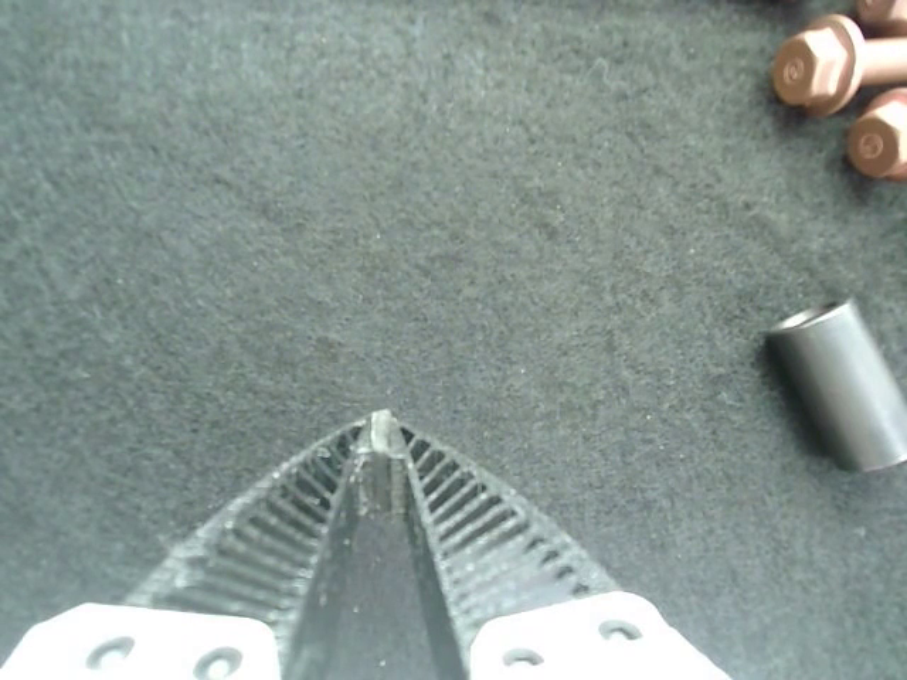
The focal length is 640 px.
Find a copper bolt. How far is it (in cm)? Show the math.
Pixel: (824, 64)
Edges: (775, 89), (887, 38)
Size in the image = √((887 - 775)² + (89 - 38)²) = 123 px
Physical size ≈ 3.0 cm
Depth = focal length · physical size / size in the image = 640 · 3.0 / 123 = 15.6 cm
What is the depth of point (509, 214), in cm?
14.8
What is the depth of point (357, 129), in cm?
14.4
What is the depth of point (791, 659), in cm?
14.3
